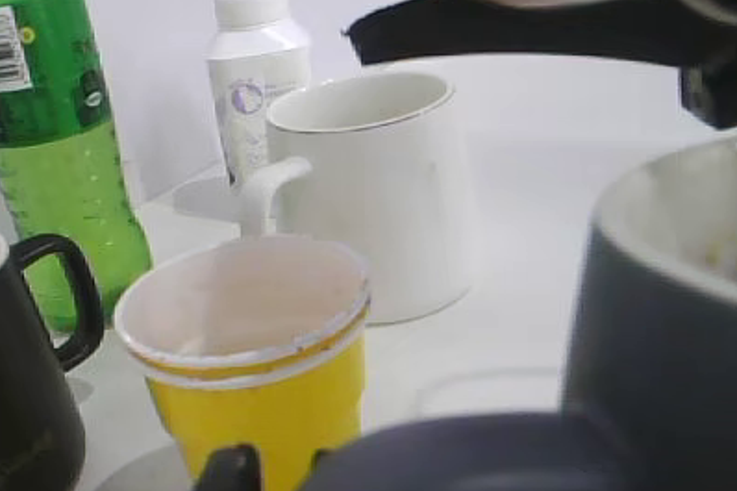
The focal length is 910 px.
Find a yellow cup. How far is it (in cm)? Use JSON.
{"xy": [247, 356], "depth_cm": 23.0}
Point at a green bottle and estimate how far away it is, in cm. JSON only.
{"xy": [28, 80], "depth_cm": 38.3}
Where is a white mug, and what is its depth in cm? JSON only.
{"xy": [373, 189], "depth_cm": 37.4}
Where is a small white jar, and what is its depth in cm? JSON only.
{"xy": [258, 60], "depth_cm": 49.5}
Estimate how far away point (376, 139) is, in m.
0.367
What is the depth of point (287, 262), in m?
0.286
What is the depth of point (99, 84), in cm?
40.7
